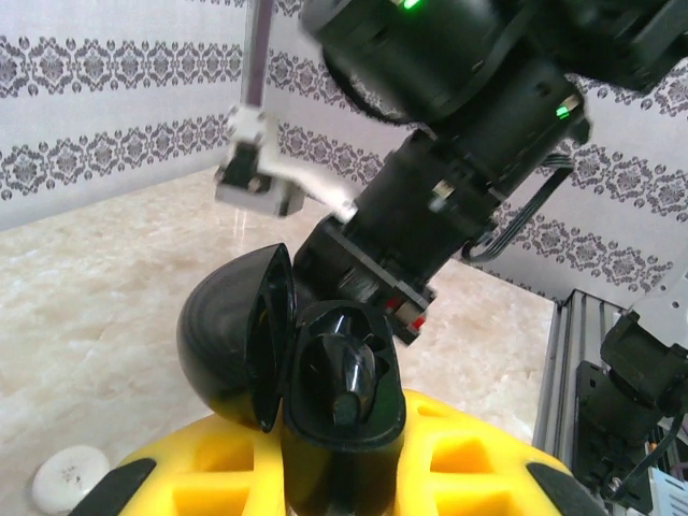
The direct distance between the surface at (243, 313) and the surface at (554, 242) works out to 30.5 inches.
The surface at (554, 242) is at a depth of 28.7 inches.
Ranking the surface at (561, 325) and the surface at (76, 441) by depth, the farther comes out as the surface at (561, 325).
